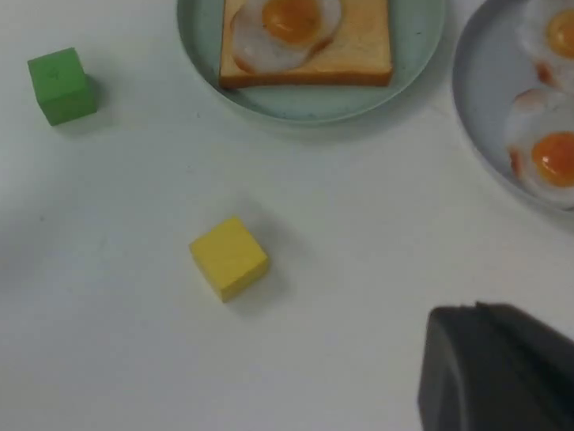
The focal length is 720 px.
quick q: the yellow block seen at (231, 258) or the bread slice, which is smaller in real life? yellow block
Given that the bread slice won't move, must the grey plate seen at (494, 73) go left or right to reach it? left
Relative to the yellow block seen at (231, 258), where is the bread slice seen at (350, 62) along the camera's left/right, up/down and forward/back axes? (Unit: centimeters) right 8.4, up 12.7, forward 5.7
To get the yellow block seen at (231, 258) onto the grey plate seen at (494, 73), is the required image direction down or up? up
